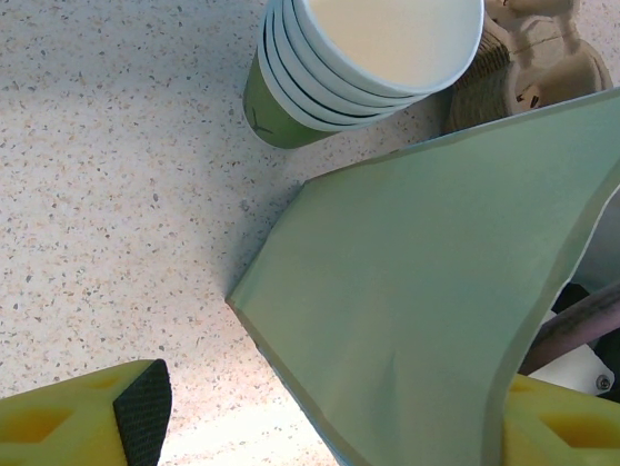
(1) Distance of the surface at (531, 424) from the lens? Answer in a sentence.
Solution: It's about 2.6 inches away.
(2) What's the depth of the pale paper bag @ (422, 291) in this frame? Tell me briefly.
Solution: Estimated at 4.2 inches.
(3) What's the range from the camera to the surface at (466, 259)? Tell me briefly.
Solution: About 3.9 inches from the camera.
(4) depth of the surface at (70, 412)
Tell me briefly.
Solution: Maybe 2.7 inches.
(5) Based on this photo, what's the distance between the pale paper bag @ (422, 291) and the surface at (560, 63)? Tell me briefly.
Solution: Looks like 12.0 inches.
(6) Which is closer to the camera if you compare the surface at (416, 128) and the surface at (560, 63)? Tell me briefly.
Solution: Looks like the surface at (560, 63).
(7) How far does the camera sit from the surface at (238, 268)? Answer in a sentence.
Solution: It's roughly 12.7 inches from the lens.
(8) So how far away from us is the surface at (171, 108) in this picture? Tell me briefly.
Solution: Close to 12.1 inches.
